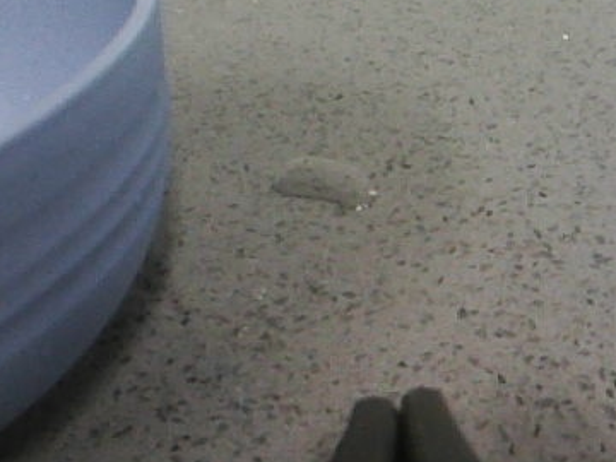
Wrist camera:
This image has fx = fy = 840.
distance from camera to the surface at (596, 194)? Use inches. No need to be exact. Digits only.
8
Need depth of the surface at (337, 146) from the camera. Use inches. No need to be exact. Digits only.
10
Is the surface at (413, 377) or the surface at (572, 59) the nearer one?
surface at (413, 377)
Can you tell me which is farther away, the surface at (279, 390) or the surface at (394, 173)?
surface at (394, 173)
